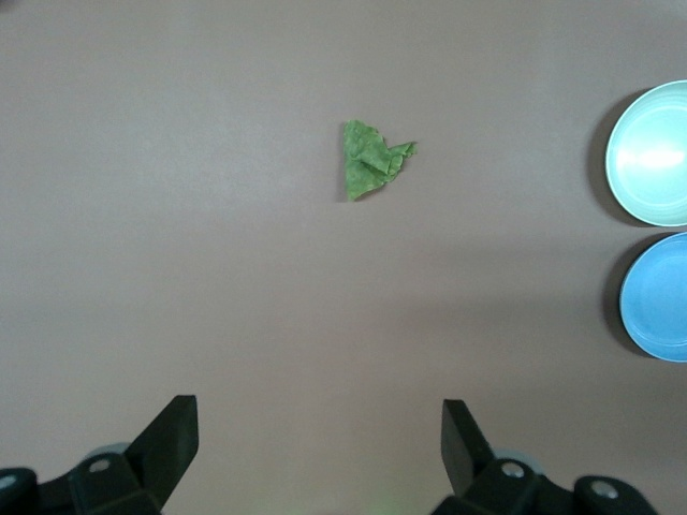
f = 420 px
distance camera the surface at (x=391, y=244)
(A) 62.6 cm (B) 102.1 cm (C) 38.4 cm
(A) 62.6 cm
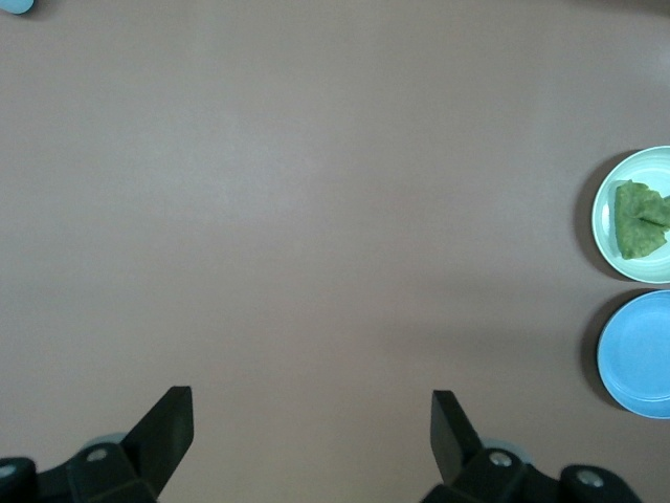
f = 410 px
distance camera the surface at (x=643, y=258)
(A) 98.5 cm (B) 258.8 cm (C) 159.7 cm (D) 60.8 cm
(D) 60.8 cm
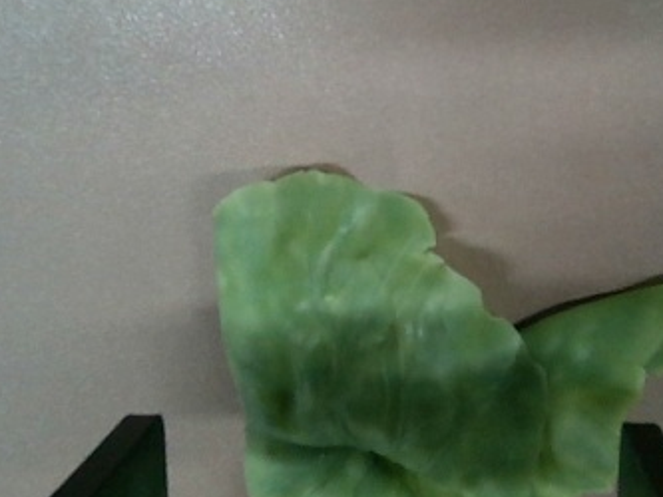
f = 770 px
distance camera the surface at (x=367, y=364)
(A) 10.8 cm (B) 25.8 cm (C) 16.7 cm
(C) 16.7 cm
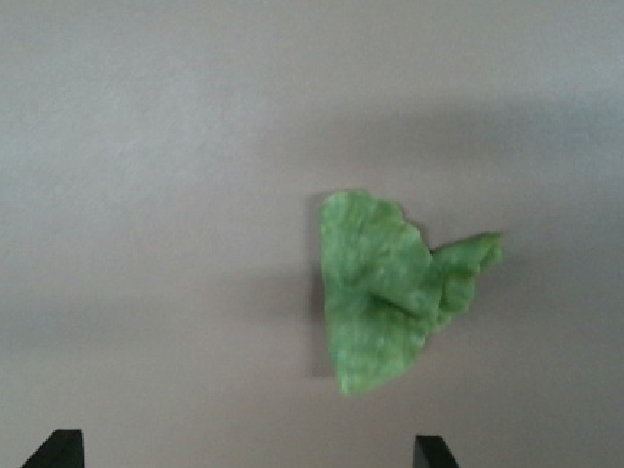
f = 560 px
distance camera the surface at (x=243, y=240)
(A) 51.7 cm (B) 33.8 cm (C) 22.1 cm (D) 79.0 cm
(B) 33.8 cm
